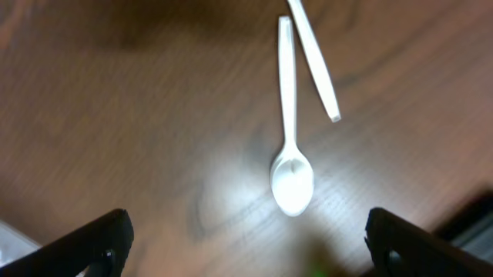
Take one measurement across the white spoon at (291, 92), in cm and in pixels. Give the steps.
True size ≈ 16.7 cm
Edges: (291, 22), (291, 215)
Size in pixels = 215 − 22 = 193 px
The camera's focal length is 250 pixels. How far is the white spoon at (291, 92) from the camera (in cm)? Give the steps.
Distance from the camera = focal length × true size / size in pixels = 250 × 16.7 / 193 = 21.6 cm
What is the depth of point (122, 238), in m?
0.09
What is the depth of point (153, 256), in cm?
24.2
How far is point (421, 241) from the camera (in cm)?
6.7
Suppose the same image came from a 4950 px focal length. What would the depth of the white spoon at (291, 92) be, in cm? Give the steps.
Distance from the camera = focal length × true size / size in pixels = 4950 × 16.7 / 193 = 428.3 cm
